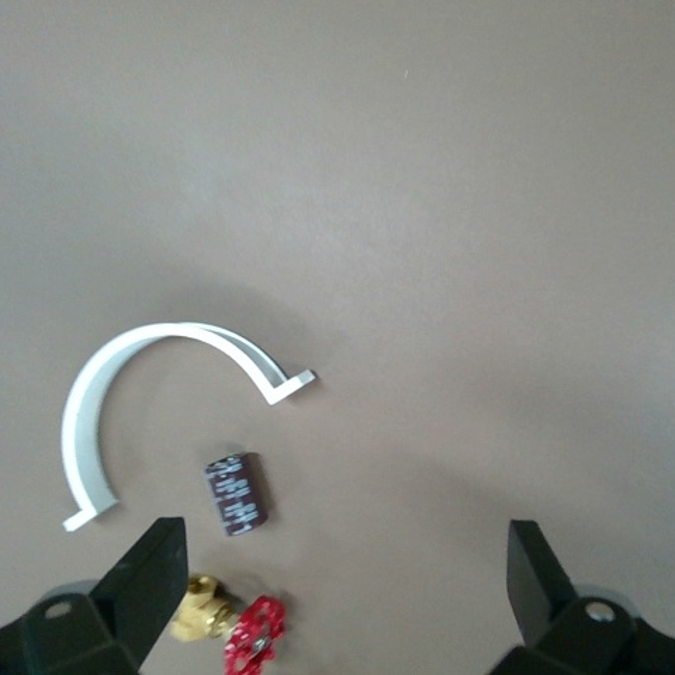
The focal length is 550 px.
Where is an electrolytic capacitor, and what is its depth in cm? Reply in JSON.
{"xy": [235, 494], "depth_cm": 34.6}
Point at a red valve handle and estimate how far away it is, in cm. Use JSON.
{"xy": [258, 636], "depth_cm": 33.6}
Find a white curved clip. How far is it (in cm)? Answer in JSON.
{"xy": [89, 408], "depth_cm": 37.5}
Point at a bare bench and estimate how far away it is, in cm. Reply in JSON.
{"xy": [560, 211], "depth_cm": 32.8}
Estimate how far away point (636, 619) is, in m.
0.11
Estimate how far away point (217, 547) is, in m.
0.38
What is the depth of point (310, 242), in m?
0.35
